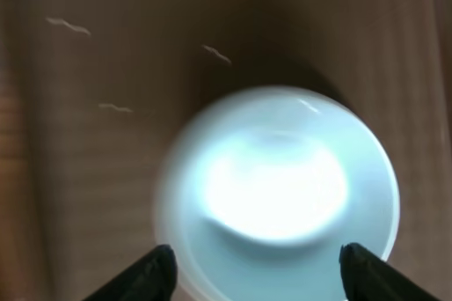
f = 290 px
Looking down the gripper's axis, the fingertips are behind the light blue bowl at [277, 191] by 10.1 cm.
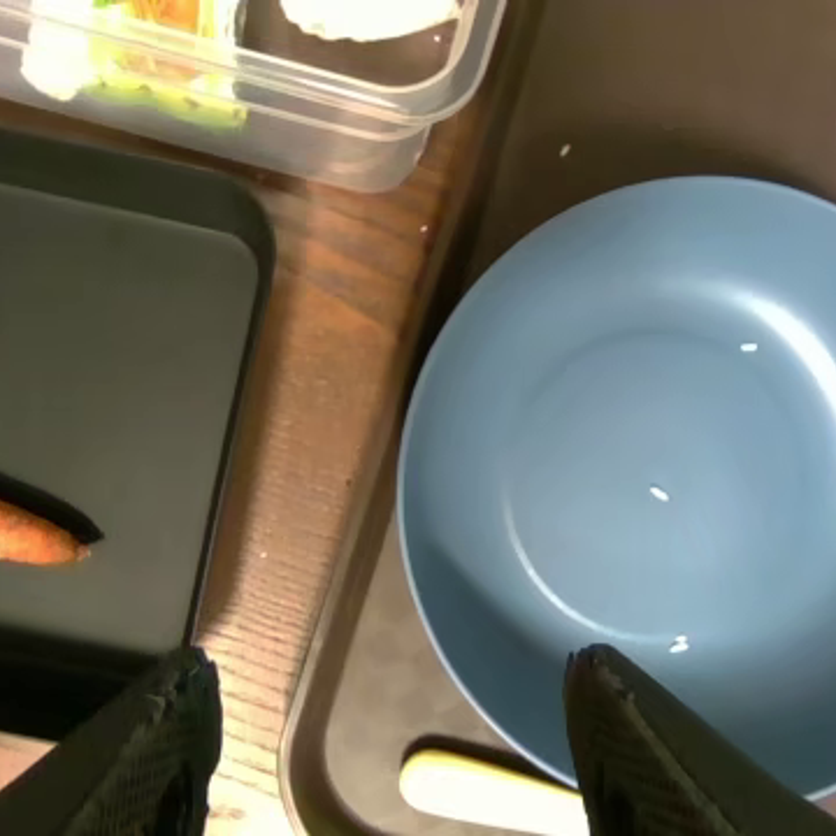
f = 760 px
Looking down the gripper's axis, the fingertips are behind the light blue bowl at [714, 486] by 17.3 cm.
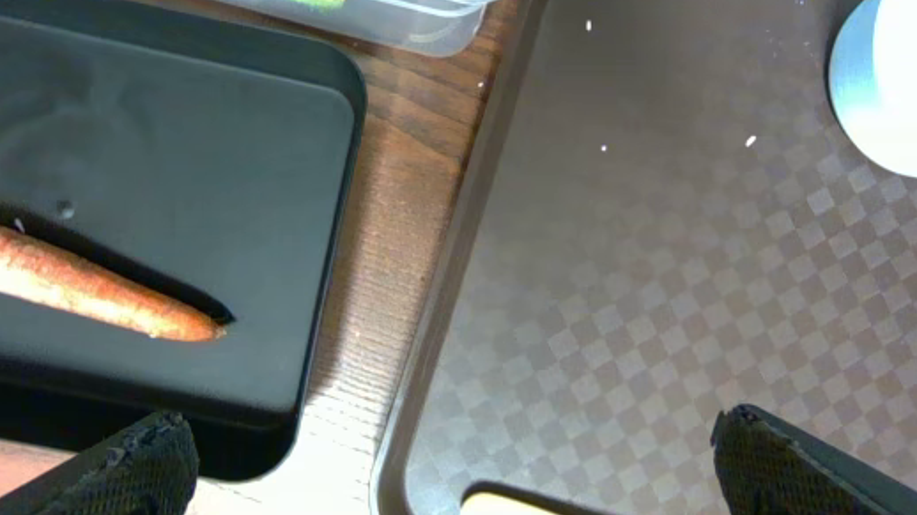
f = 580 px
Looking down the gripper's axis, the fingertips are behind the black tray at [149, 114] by 20.2 cm.
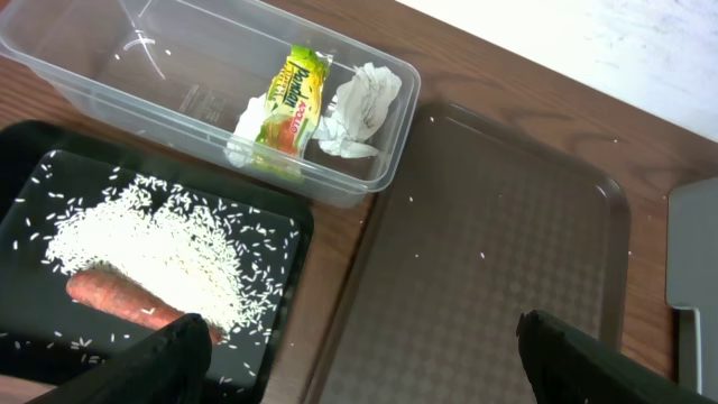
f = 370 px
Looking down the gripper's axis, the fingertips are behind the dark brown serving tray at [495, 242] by 27.5 cm.
